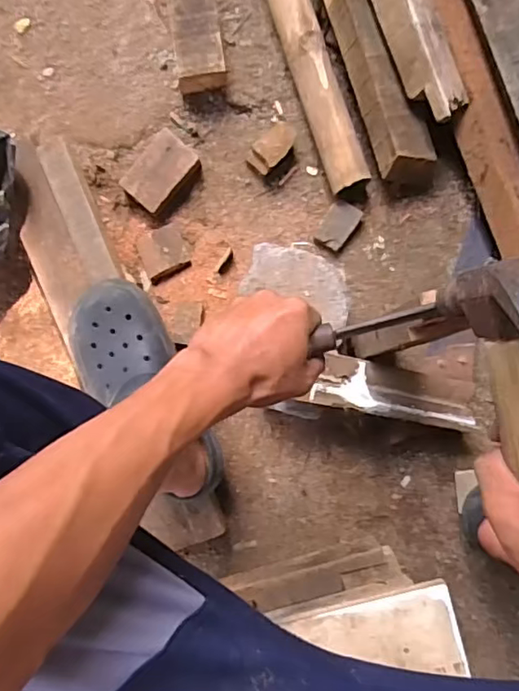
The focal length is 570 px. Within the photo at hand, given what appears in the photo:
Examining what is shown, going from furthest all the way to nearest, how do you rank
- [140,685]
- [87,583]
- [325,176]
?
[325,176]
[140,685]
[87,583]

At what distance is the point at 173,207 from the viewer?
793 millimetres

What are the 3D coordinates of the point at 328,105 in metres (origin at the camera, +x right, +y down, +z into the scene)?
(0.083, -0.291, 0.729)

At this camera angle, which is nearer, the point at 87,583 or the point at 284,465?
the point at 87,583

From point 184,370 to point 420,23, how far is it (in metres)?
0.545

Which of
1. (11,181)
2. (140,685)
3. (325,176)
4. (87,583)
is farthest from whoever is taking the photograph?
(325,176)

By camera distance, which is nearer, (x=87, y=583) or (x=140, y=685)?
(x=87, y=583)

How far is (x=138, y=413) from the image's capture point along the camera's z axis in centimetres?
32.4

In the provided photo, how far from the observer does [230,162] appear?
2.623 feet

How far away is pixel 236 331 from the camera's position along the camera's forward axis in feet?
1.314

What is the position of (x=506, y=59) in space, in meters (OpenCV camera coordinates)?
(0.284, -0.329, 0.706)

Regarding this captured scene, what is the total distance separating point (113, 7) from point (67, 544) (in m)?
0.767

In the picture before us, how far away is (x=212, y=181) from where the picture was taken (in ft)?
2.629

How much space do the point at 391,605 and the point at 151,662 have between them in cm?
27.2

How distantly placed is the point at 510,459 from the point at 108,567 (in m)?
0.262

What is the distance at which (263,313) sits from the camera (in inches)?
16.17

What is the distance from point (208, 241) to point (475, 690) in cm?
59.5

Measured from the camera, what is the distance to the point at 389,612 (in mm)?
509

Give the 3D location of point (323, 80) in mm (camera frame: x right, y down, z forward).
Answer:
(76, -321, 730)

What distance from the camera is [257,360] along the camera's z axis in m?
0.391

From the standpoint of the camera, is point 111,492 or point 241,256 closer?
point 111,492

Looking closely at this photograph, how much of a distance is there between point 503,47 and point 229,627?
0.698 m

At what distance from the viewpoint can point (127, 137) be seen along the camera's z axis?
31.14 inches
